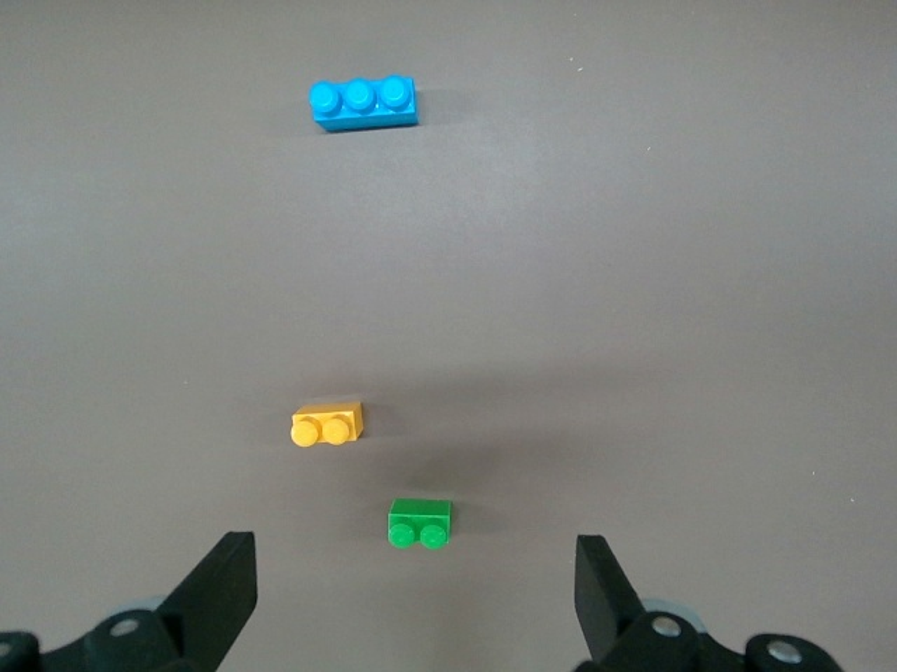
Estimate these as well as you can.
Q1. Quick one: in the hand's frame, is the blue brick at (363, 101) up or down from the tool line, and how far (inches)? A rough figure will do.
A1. 10 up

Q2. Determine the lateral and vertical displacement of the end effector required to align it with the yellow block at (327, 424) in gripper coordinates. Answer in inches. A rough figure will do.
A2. 4 left and 2 down

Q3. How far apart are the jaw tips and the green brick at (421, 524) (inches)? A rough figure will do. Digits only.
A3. 16

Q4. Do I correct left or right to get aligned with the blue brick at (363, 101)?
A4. left

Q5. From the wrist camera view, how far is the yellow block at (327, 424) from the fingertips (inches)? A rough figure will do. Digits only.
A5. 15

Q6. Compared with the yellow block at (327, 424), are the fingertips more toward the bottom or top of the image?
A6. bottom

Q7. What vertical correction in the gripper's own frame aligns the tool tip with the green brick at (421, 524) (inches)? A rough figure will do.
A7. 6 down

